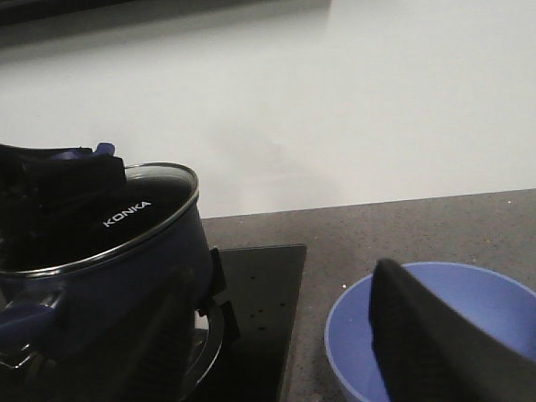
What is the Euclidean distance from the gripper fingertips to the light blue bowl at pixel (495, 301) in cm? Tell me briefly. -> Around 27.3 cm, I'd say.
